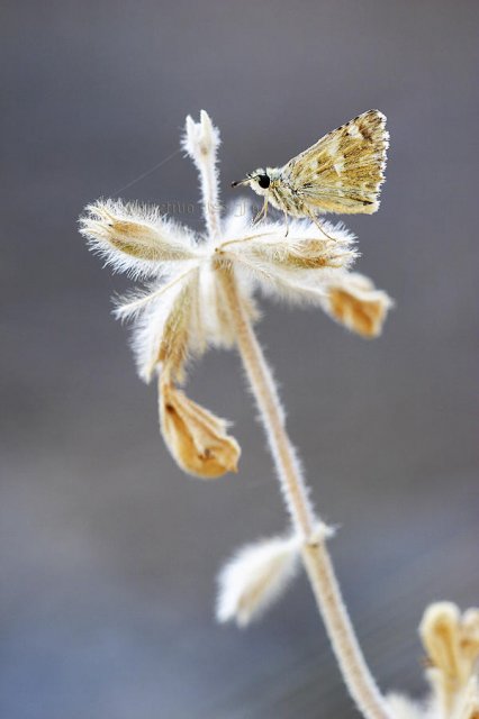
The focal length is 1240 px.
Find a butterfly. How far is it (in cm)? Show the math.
Location: (328, 173)
Endpoints: (255, 218), (388, 145)
Size in pixels = √((388 - 255)² + (218 - 145)²) = 152 px
True size ≈ 1.5 cm
Depth = focal length · true size / size in pixels = 1240 · 1.5 / 152 = 12.2 cm
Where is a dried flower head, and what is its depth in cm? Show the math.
Location: (201, 300)
Endpoints: (168, 445), (249, 209)
Size in pixels = √((249 - 168)² + (445 - 209)²) = 250 px
True size ≈ 2.5 cm
Depth = focal length · true size / size in pixels = 1240 · 2.5 / 250 = 12.4 cm
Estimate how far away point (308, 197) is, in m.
0.124
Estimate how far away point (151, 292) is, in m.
0.127
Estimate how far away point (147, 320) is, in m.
0.127
